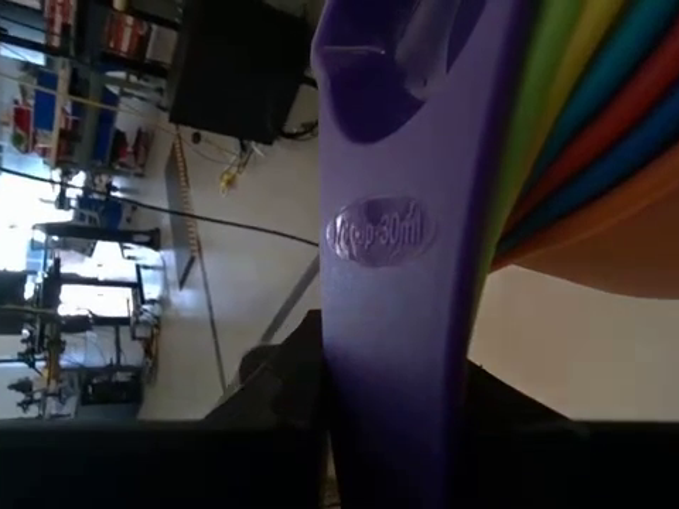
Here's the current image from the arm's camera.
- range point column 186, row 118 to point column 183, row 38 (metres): 0.3
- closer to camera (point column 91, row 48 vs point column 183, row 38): point column 183, row 38
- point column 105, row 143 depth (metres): 4.8
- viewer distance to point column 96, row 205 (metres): 4.6
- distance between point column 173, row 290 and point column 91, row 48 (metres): 2.0
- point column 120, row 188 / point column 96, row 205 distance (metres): 0.5
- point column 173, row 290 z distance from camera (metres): 3.8
